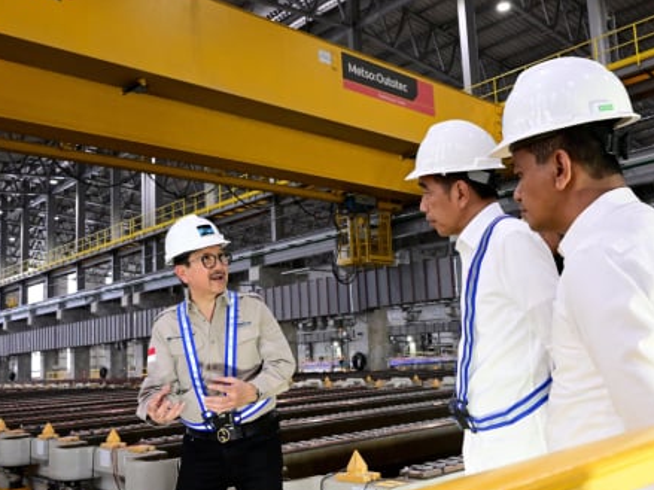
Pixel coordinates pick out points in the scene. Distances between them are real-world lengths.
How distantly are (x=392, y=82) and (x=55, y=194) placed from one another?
2624 centimetres

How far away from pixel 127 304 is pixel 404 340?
38.5ft

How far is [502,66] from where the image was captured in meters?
22.3

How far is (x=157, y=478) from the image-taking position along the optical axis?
3832 mm

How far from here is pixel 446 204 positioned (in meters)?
2.18

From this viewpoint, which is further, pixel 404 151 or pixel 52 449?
pixel 404 151

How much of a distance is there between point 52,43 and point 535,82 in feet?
15.6

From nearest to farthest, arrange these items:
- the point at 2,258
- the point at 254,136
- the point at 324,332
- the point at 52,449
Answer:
the point at 52,449 < the point at 254,136 < the point at 324,332 < the point at 2,258

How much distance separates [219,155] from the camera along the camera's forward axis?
7.25m

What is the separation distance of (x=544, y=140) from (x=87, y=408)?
916 centimetres

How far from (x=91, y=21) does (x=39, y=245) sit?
41516 millimetres

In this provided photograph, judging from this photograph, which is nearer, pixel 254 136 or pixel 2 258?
pixel 254 136

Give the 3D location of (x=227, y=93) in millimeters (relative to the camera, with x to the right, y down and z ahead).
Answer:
(-949, -1445, 6389)

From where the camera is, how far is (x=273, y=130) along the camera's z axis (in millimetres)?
7661

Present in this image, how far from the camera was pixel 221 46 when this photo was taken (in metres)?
6.38

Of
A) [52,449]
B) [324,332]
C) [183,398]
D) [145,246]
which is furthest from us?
[324,332]

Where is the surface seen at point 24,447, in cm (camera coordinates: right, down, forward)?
(-235, 157, 524)

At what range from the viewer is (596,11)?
13.6 metres

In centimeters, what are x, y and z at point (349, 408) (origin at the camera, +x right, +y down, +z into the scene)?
(27, 194, 798)

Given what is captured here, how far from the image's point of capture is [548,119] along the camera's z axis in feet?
4.74

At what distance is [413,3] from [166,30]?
46.9 feet

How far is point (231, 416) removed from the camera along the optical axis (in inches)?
110

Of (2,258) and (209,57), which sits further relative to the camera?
(2,258)
